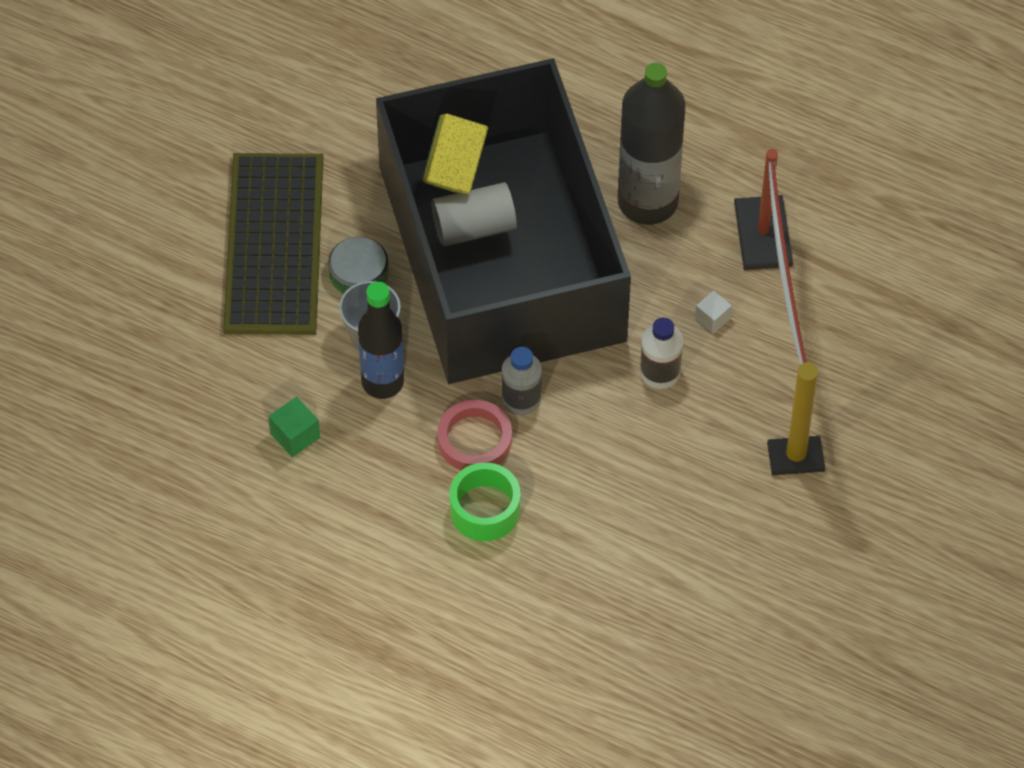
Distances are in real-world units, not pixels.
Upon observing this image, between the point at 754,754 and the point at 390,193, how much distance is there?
0.99m

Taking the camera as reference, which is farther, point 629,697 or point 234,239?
point 234,239

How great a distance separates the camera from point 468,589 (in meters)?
4.86

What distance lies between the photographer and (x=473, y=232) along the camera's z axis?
5.06 meters

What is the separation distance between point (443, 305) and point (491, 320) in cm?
7.1

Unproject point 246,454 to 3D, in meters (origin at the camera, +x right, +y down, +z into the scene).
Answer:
(-0.364, 0.097, 4.962)

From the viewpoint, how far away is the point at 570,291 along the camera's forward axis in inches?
192.96

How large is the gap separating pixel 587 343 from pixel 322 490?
0.43 meters

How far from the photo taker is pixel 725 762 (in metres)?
4.72

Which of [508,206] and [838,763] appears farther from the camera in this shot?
[508,206]

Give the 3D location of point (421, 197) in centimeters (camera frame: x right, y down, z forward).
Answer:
(-13.0, -26.7, 517.8)

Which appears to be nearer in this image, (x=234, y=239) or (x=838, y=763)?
(x=838, y=763)

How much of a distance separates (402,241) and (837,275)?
619 mm

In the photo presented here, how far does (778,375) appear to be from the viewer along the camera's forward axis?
16.500 feet

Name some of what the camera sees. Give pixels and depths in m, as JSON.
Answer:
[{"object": "keyboard", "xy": [274, 244], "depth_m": 5.123}]

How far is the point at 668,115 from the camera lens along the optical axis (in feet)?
16.25

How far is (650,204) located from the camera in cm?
511.3

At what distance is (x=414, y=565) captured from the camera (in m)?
4.87
